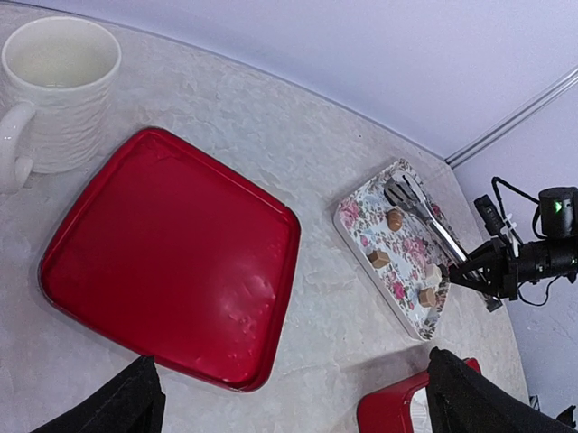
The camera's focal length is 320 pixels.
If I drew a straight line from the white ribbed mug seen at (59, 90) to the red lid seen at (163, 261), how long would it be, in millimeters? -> 144 millimeters
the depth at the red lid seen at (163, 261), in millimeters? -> 230 millimeters
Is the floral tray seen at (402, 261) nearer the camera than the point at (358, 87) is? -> yes
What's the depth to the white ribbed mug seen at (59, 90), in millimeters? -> 146 millimeters
